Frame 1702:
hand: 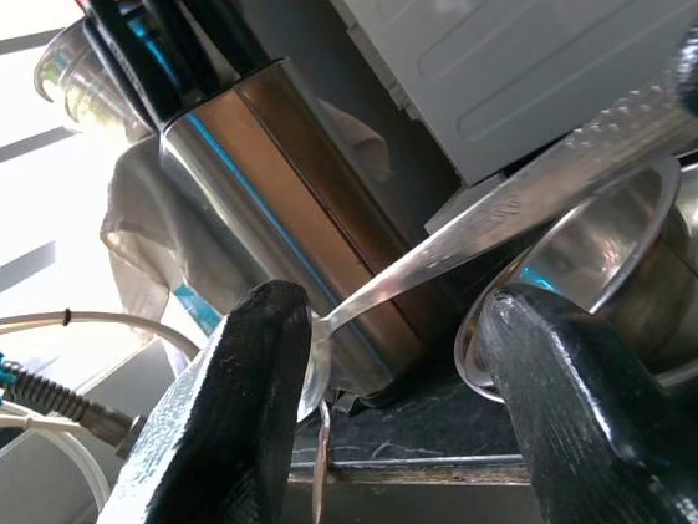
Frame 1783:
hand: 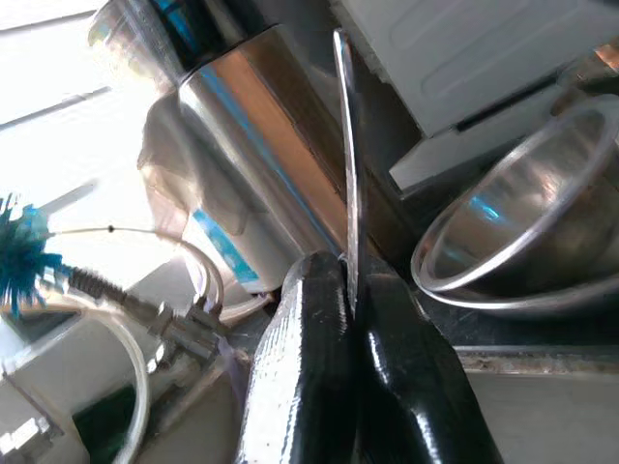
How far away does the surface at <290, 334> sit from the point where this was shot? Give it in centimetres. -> 6.2
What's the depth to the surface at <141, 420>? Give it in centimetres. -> 38.2
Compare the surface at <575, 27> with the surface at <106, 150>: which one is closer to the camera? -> surface at <575, 27>
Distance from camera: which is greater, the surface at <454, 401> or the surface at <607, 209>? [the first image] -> surface at <454, 401>
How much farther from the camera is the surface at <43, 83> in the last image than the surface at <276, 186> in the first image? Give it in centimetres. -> 15.3
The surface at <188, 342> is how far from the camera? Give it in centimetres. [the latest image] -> 30.2
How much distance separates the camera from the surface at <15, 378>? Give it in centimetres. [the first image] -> 28.3
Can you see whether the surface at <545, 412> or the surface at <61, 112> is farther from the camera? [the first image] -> surface at <61, 112>
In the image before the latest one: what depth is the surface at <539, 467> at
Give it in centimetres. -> 7.8
